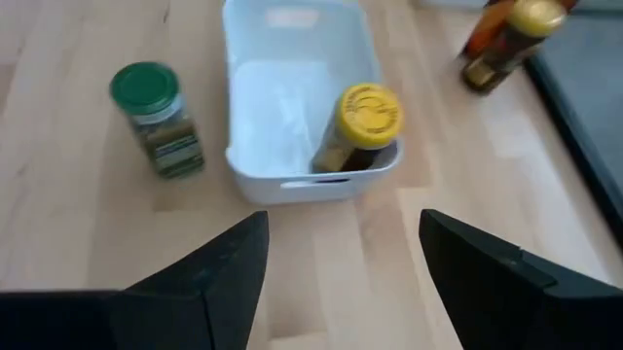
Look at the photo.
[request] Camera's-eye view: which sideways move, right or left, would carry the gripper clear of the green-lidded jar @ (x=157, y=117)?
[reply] Right
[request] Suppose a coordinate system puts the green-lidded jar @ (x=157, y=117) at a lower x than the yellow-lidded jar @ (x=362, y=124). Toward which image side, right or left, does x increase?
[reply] Right
